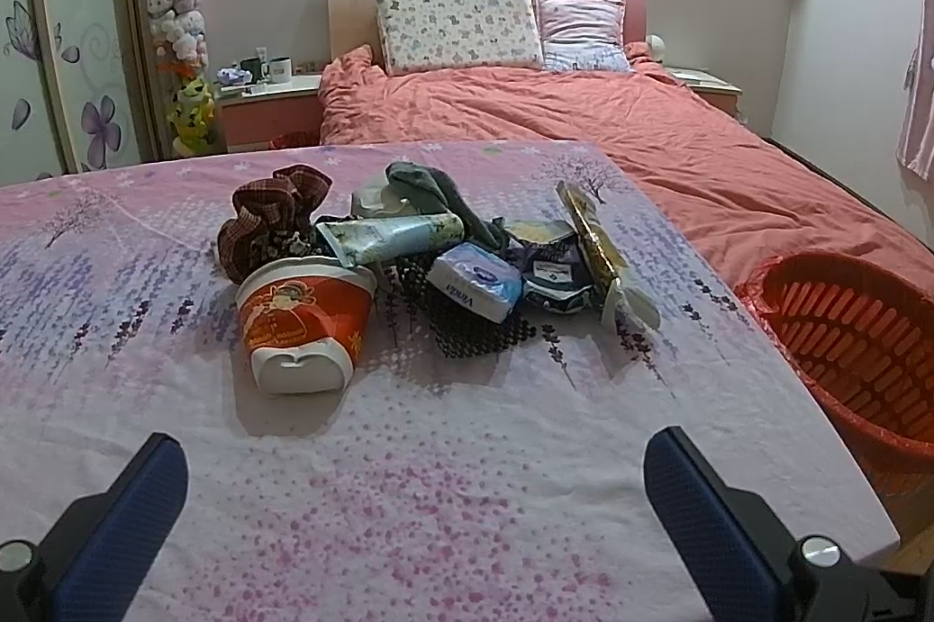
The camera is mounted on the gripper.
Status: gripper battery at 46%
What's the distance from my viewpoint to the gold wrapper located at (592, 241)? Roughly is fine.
about 0.37m
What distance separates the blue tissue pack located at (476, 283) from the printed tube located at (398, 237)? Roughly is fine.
about 0.06m
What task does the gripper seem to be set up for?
It seems to be about to clear or sort a pile of mixed items.
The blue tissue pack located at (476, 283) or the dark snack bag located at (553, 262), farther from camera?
the dark snack bag
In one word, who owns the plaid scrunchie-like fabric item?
Unknown
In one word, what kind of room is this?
Bedroom
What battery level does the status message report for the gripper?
46%
